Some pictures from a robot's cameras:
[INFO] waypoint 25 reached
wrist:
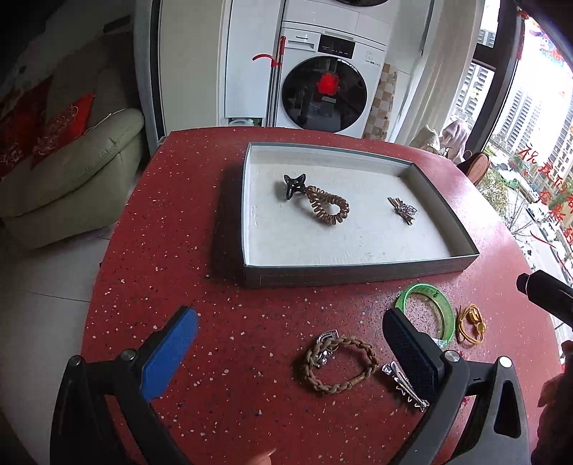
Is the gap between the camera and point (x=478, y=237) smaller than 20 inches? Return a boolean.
True

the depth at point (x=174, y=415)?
4.4 inches

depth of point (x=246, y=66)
34.1 inches

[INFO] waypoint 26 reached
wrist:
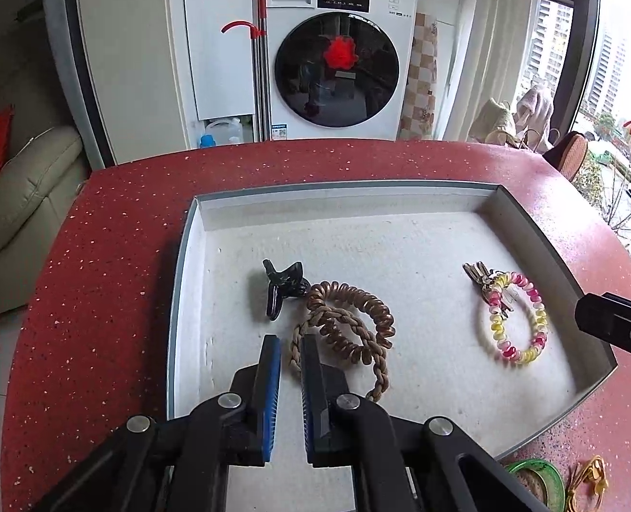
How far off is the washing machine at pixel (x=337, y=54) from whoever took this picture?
36.6 inches

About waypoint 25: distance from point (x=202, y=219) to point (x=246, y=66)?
43.7 inches

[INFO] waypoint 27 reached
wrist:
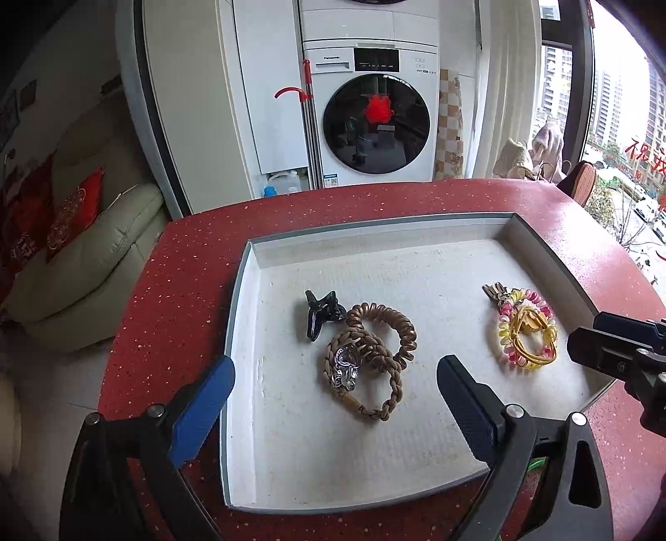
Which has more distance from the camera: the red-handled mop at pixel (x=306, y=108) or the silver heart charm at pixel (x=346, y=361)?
The red-handled mop

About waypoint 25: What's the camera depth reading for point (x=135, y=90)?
27.1 inches

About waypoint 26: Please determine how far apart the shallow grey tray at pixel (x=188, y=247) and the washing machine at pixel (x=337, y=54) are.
42.4 inches

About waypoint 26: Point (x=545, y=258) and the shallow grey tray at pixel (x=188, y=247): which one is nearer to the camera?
The shallow grey tray at pixel (x=188, y=247)

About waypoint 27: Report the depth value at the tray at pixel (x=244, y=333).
6.9 inches

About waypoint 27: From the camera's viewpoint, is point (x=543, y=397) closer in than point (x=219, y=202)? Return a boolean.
True

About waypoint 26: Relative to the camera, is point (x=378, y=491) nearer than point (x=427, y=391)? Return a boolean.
True

